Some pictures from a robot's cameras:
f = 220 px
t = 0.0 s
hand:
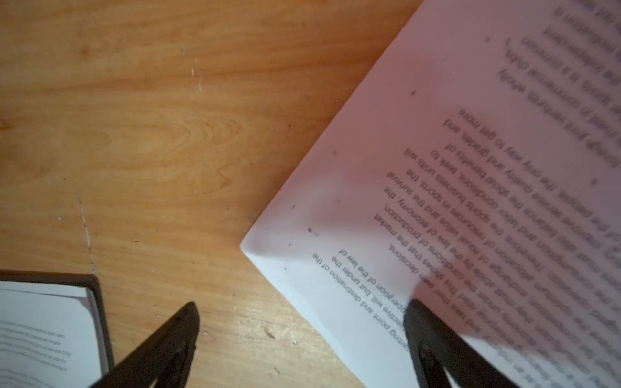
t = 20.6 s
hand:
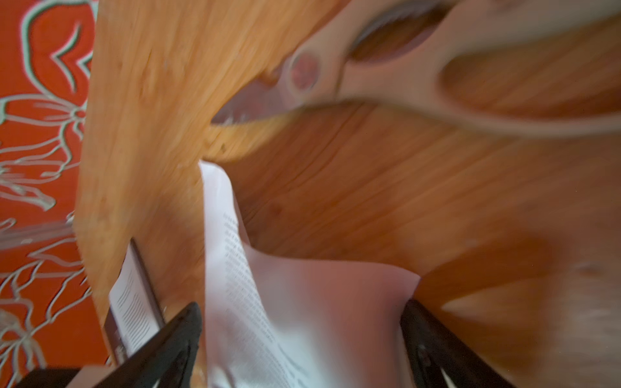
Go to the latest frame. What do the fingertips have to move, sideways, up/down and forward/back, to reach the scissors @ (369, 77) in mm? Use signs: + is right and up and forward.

+27, +86, +33

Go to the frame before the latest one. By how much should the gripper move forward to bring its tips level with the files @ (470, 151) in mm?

19

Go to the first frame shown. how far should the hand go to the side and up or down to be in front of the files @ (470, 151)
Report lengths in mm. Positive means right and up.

+66, +61

